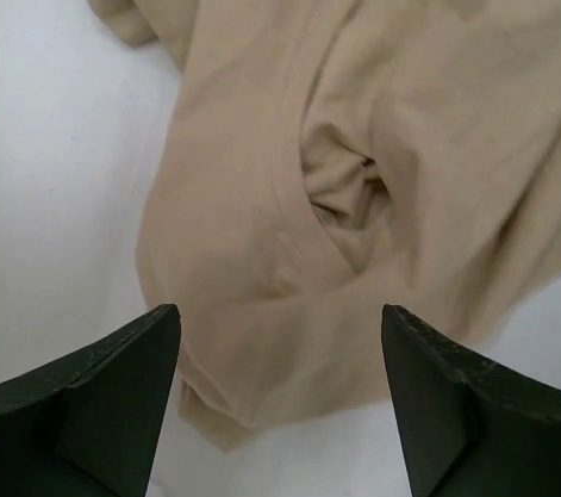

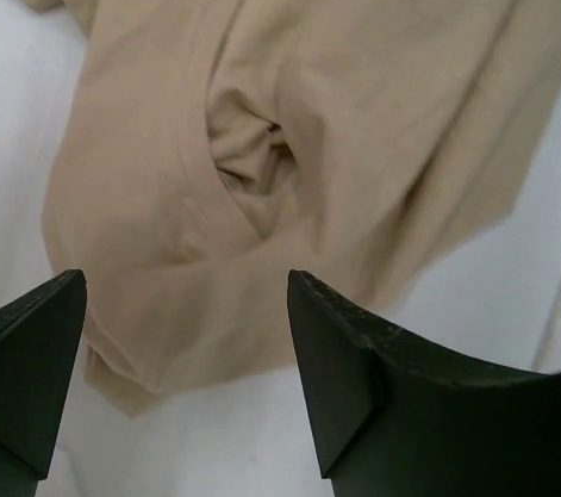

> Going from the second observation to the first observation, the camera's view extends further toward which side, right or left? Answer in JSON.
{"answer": "left"}
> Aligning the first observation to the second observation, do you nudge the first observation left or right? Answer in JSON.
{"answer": "left"}
